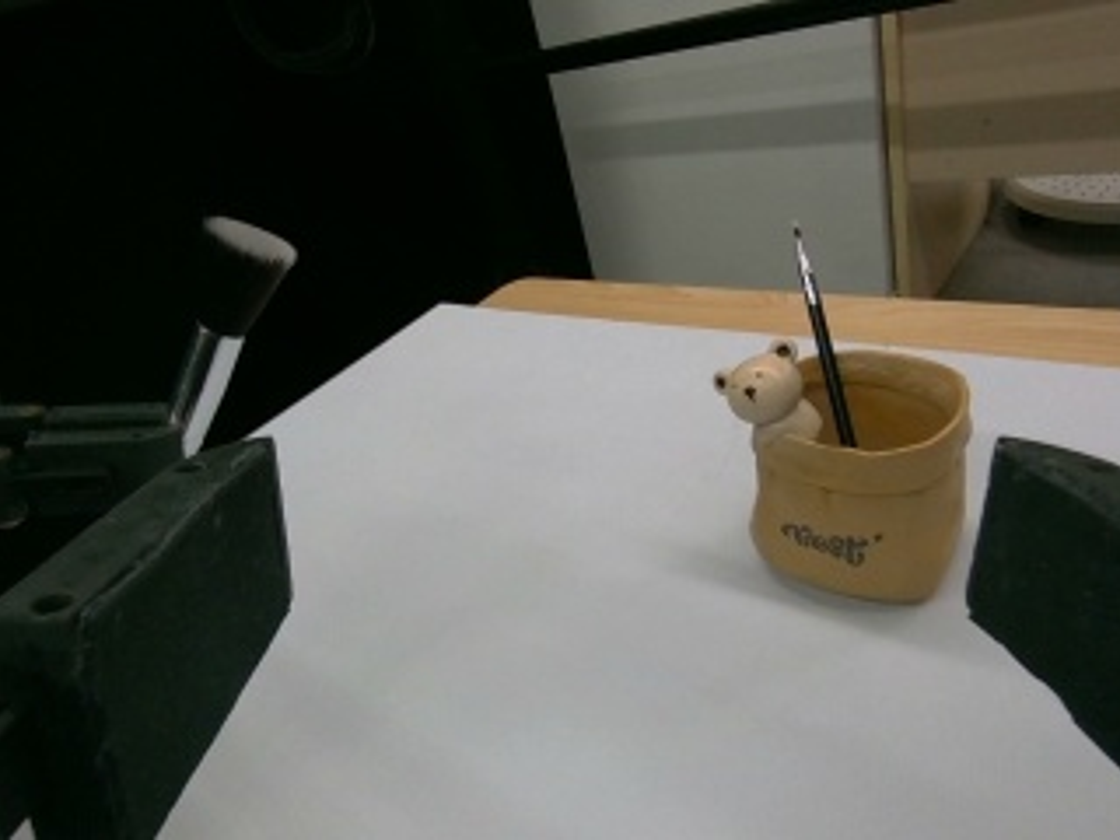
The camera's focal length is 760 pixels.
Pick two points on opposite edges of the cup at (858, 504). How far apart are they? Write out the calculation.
Actual size ~ 9.8 cm
Opposite edges: (851, 597), (871, 353)
Apparent size = sqrt((871 - 851)**2 + (597 - 353)**2) = 245 px
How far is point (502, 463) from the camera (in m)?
0.456
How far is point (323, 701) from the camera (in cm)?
33.5
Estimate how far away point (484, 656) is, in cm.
33.2
